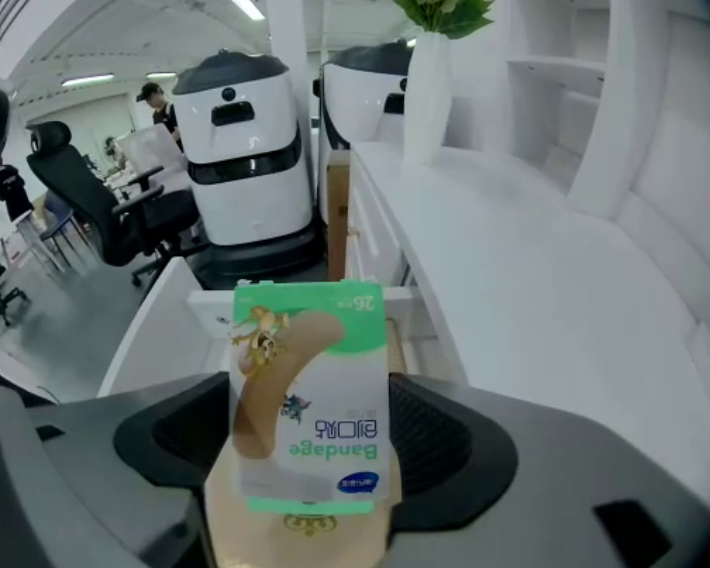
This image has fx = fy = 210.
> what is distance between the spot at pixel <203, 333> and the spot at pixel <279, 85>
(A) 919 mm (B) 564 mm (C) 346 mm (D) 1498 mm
(A)
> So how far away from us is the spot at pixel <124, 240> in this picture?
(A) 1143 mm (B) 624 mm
(B)
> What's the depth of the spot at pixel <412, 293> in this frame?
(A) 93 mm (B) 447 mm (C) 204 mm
(C)
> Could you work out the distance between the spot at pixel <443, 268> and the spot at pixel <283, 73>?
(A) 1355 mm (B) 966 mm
(B)
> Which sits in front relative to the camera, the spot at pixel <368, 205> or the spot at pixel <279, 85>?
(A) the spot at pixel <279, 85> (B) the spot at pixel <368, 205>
(B)
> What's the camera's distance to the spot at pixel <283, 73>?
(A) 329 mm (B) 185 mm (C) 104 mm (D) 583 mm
(D)
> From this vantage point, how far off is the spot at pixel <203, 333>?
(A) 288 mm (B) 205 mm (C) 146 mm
(B)
